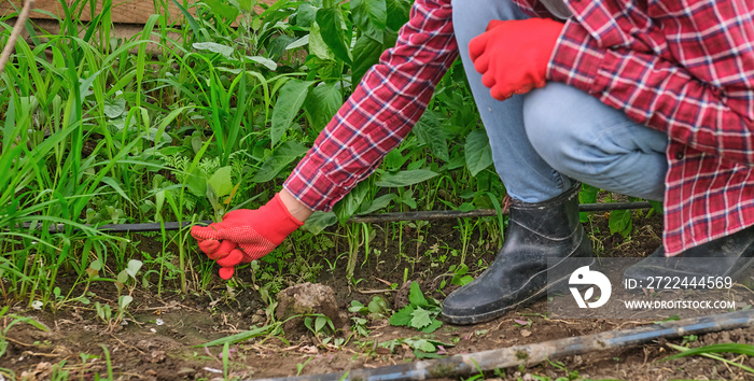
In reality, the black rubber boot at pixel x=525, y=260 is 0.4 feet wide.
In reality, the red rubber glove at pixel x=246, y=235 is 0.3 feet wide.
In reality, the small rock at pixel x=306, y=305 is 0.3 feet wide.
